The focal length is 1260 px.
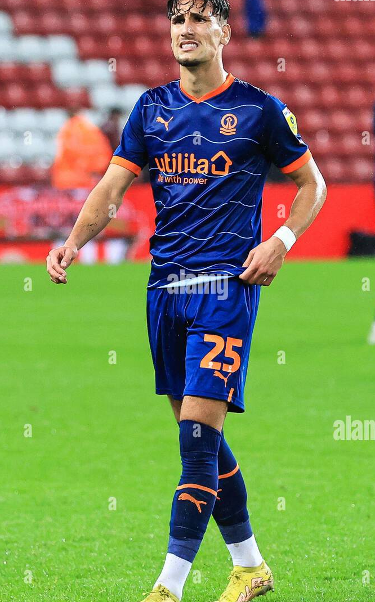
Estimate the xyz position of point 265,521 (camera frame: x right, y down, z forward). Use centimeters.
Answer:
(33, 93, 528)

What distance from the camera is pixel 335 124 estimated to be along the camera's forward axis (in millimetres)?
22756

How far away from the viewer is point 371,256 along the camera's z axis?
60.5 feet

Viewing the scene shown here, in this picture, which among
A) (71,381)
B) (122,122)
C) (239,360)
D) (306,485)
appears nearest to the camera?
(239,360)

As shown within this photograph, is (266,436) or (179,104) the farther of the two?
(266,436)

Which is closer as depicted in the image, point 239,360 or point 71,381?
point 239,360

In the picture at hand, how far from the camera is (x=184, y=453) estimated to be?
4008mm

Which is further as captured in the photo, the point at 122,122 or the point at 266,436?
the point at 122,122

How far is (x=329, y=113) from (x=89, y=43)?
4.56 meters

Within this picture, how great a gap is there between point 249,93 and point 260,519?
1.97 metres

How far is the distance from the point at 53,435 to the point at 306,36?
17.8 meters

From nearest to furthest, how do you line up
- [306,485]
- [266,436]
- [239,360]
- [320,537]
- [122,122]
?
[239,360] < [320,537] < [306,485] < [266,436] < [122,122]

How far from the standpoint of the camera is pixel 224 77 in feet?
14.0

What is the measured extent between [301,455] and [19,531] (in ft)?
6.39

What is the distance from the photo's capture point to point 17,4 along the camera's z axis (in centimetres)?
2315

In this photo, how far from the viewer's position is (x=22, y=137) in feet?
68.5

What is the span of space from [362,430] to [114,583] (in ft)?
10.2

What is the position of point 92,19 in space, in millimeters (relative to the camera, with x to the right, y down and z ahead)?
(-1761, -5233, 23479)

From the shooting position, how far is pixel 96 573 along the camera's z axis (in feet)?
14.8

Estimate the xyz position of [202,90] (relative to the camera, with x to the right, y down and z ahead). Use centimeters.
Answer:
(5, -70, 422)

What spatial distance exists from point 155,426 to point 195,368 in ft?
11.4

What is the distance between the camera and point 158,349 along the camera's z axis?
4234mm

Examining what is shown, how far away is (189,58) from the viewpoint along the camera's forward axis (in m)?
4.11
